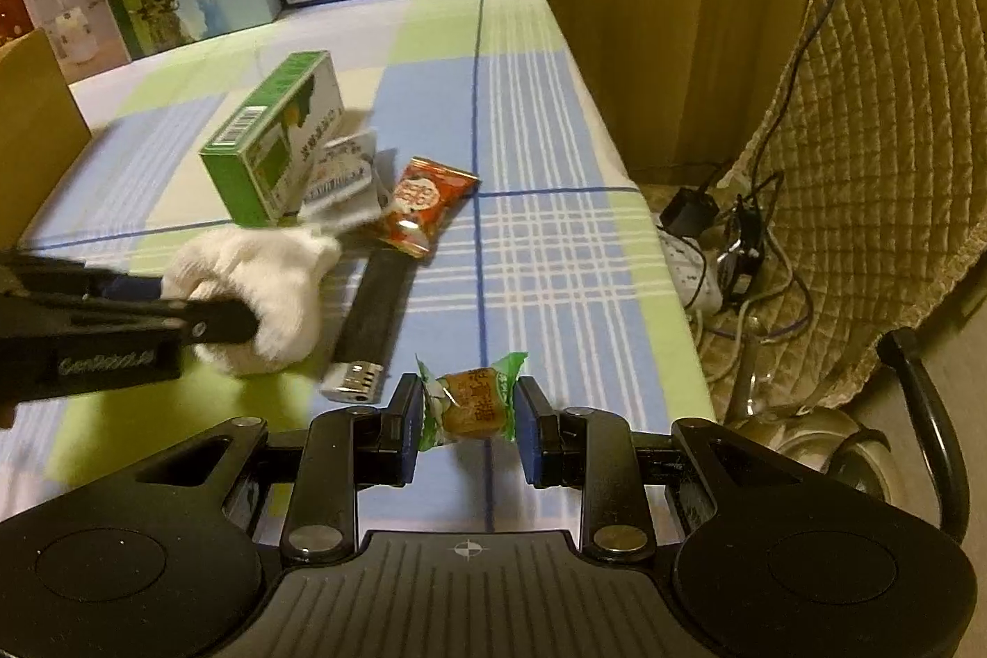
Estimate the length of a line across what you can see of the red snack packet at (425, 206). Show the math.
Physical span ≈ 3.1 cm
Edges: (394, 189), (443, 216)
Apparent span = √((443 - 394)² + (216 - 189)²) = 56 px
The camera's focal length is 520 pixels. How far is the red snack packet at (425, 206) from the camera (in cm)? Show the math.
Depth = focal length · physical span / apparent span = 520 · 3.1 / 56 = 28.8 cm
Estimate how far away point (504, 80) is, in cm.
37.4
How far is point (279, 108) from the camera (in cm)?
27.6
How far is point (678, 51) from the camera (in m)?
0.693
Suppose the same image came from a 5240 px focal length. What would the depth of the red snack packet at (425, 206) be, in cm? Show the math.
Depth = focal length · physical span / apparent span = 5240 · 3.1 / 56 = 290.1 cm
